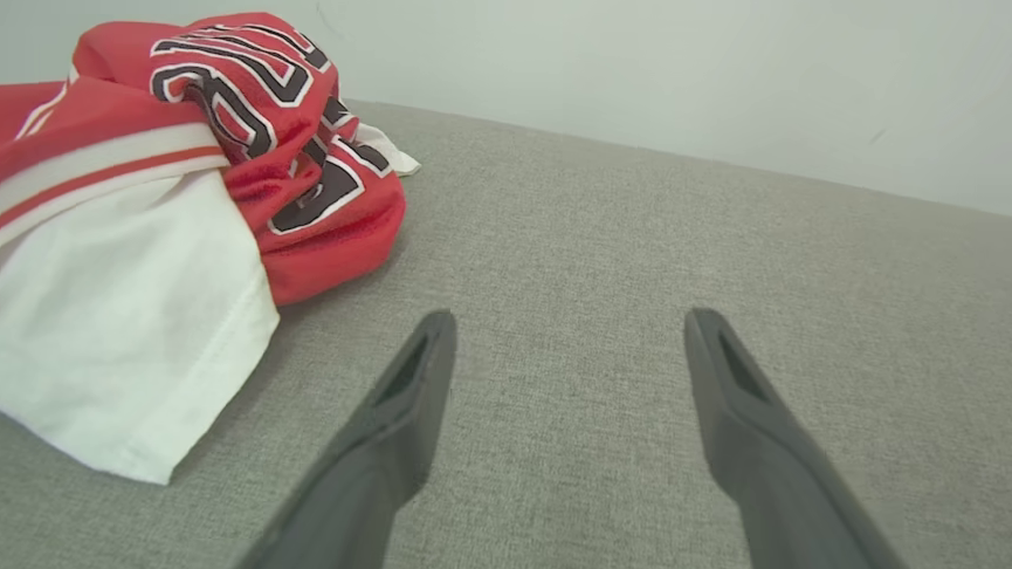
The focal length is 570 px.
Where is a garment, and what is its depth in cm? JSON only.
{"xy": [45, 283], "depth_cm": 17.4}
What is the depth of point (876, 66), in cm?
54.0
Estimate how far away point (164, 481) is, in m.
0.18
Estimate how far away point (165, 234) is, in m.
0.19
